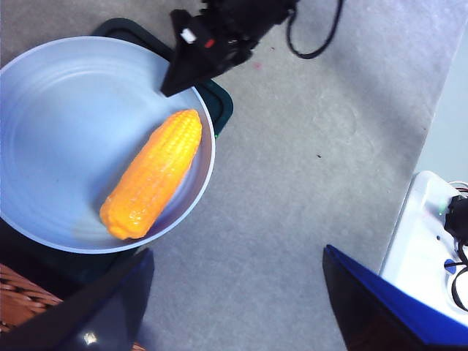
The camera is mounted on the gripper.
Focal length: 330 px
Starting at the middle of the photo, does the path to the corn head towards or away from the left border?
Towards.
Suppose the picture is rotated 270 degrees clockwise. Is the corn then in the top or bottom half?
Bottom.
